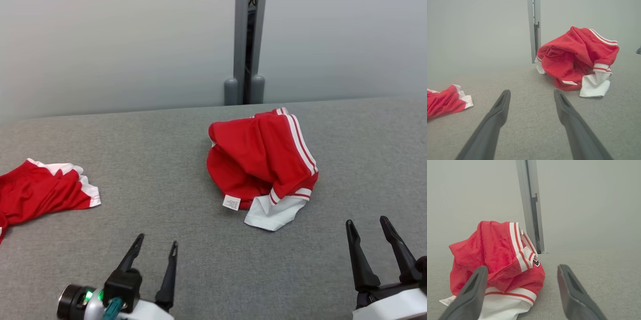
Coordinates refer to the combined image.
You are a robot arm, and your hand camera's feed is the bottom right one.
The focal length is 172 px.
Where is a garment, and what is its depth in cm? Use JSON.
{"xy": [503, 252], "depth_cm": 25.4}
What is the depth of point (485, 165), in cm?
66.2
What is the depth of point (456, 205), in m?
0.746
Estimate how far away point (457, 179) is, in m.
0.700
